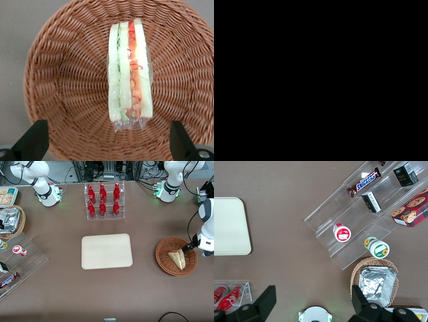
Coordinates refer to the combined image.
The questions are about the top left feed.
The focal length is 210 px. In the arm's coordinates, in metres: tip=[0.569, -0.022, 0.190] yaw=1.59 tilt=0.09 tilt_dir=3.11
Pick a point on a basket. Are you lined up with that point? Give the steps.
Basket: pixel (60, 60)
Spot straight below the gripper: (114, 100)
Error right in the image ~ -0.090 m
Error up in the image ~ 0.037 m
Image right, in the arm's axes = (cos(yaw), sin(yaw)) = (cos(1.59), sin(1.59)) = (-0.019, 1.000)
Image up, in the arm's axes = (-sin(yaw), cos(yaw)) = (-1.000, -0.019)
Move = error right * image right + error up * image up = -0.090 * (-0.019, 1.000) + 0.037 * (-1.000, -0.019) = (-0.035, -0.091) m
Target = tip + move = (0.569, -0.022) + (-0.035, -0.091) = (0.534, -0.113) m
Distance to move = sqrt((-0.035)**2 + (-0.091)**2) = 0.097 m
Lined up (within 0.02 m)? 0.097 >= 0.02, so no
